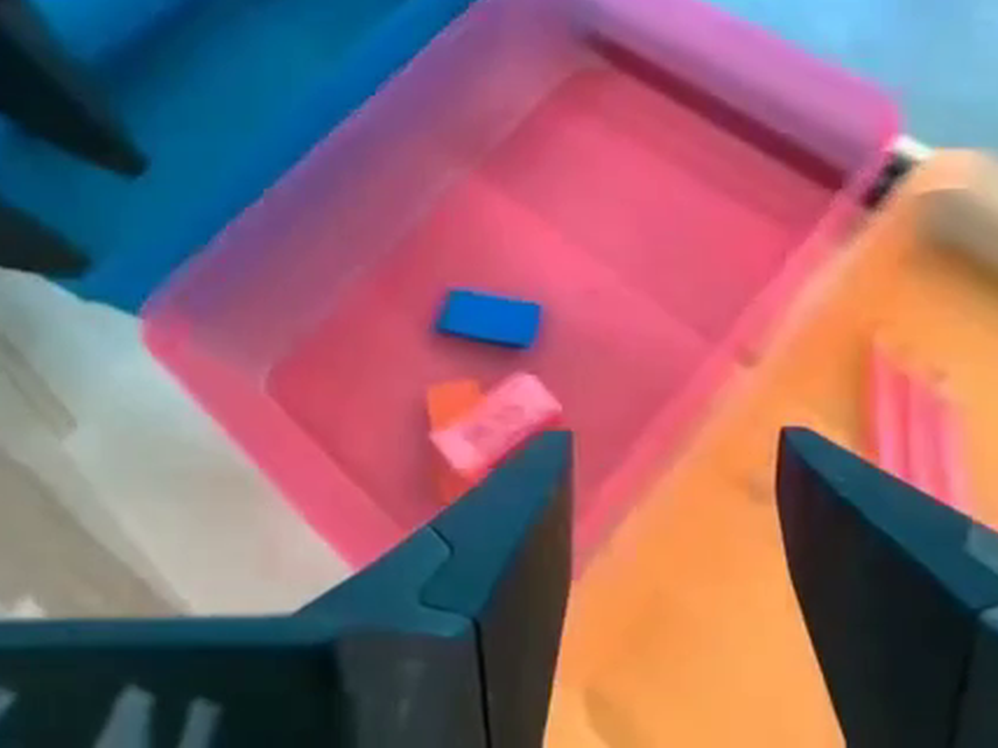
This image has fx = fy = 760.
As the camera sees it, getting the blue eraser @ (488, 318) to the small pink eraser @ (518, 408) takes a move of 2 cm right, 4 cm down and 2 cm back.
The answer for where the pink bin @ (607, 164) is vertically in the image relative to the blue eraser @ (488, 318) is up.
